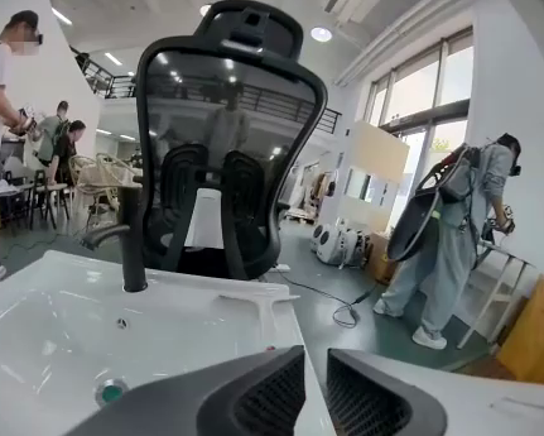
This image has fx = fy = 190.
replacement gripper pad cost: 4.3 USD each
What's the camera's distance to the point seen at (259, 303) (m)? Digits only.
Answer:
0.34
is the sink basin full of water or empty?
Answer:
empty
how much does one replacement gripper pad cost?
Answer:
4.3 USD
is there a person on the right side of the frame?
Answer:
yes, there is
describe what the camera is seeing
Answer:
A fisheye view over a white sink with a black faucet, with a black mesh-back office chair behind it and people working around a bright, high-ceilinged room.
